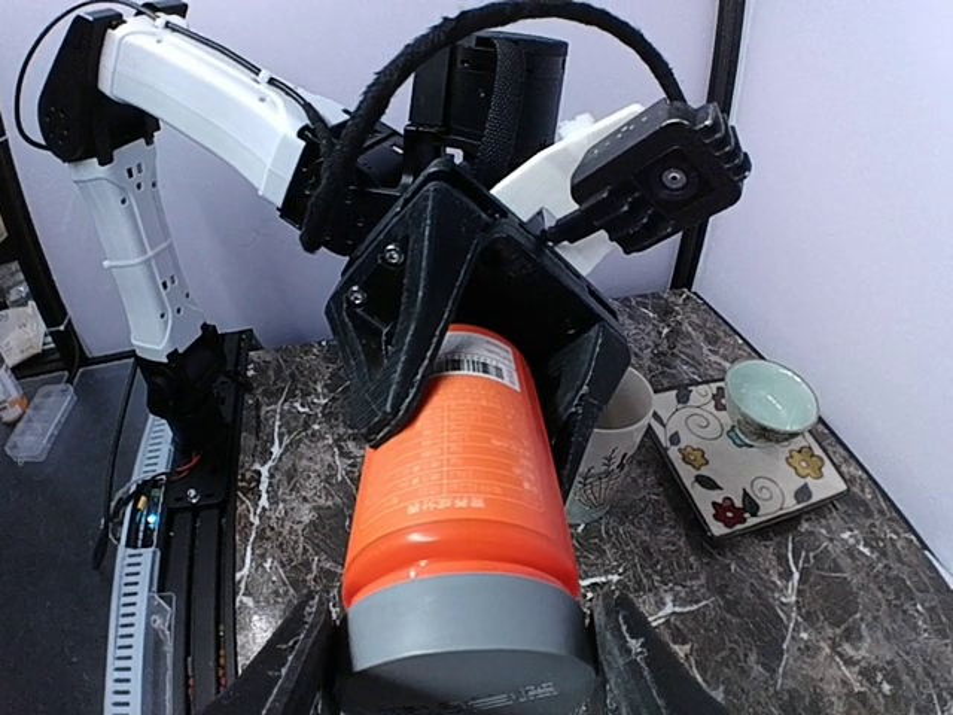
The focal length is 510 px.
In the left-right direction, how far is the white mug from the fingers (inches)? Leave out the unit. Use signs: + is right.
4.1
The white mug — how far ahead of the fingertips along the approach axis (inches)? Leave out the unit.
10.2
